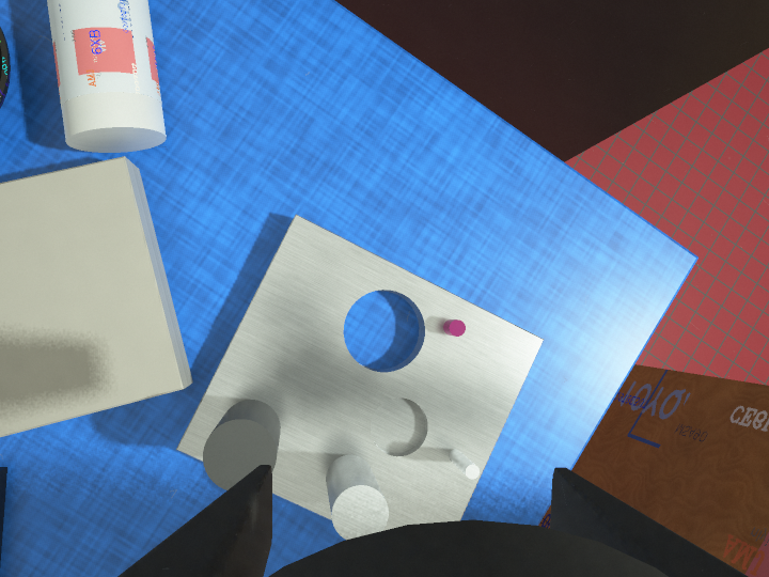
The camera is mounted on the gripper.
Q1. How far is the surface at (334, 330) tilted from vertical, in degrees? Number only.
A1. 90

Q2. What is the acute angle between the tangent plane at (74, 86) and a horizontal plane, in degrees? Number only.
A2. 30

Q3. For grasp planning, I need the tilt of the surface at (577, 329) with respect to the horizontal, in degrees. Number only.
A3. 0

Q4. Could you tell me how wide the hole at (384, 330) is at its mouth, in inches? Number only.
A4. 1.5

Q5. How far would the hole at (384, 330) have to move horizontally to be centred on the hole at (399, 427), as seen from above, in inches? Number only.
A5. 1.8

